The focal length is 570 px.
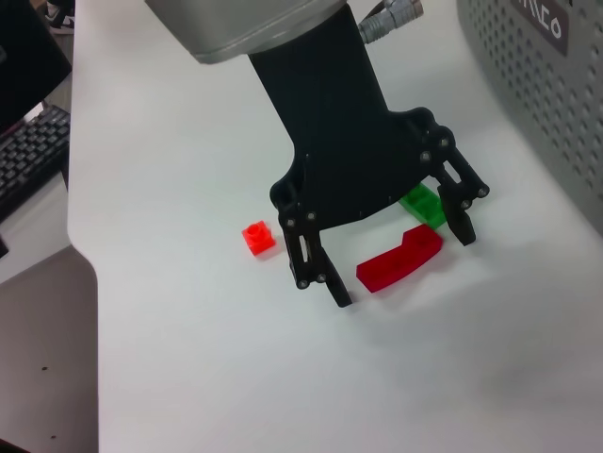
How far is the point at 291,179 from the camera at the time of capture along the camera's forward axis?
25.0 centimetres

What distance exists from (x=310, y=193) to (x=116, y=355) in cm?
17.4

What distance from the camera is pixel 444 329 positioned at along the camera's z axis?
28.9cm

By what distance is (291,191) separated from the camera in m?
0.251

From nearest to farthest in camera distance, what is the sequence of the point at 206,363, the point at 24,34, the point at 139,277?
the point at 206,363, the point at 139,277, the point at 24,34

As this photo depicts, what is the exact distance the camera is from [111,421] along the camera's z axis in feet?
1.029

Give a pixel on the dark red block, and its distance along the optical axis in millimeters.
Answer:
[399, 259], 312 millimeters

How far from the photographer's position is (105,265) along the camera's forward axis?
0.386 m

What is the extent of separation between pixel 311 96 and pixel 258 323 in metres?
0.153

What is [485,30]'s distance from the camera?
0.342m

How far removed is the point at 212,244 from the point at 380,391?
0.148 metres

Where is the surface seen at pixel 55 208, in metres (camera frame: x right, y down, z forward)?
(-0.326, -0.028, 0.744)

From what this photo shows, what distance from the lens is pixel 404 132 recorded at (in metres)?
0.231

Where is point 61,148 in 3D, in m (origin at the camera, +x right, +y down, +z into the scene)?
(-0.331, -0.110, 0.778)

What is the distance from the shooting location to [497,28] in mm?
317

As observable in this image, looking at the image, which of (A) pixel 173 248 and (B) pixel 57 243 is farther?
(B) pixel 57 243

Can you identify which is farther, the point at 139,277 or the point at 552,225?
the point at 139,277

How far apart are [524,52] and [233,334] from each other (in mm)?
214
